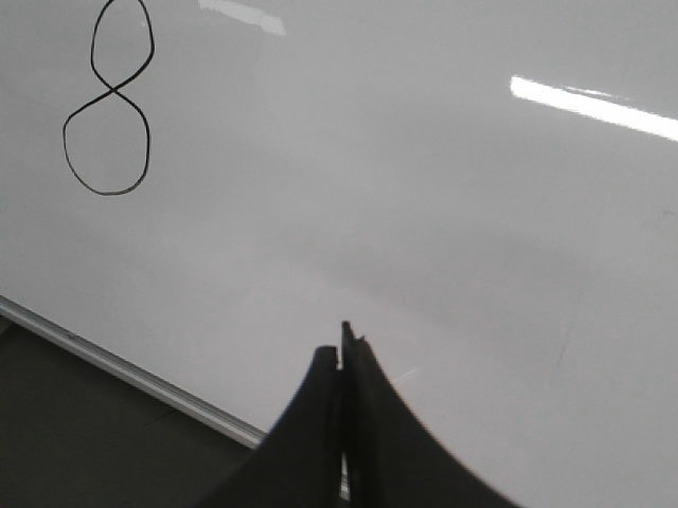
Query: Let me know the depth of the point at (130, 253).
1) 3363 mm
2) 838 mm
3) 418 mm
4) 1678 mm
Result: 3) 418 mm
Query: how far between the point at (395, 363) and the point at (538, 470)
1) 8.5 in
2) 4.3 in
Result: 2) 4.3 in
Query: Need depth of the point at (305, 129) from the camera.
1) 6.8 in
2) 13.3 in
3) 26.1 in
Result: 2) 13.3 in
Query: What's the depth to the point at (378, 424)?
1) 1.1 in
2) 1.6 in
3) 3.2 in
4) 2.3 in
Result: 3) 3.2 in
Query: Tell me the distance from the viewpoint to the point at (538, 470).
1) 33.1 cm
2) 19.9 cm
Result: 1) 33.1 cm
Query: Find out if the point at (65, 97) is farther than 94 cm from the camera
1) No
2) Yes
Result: 1) No
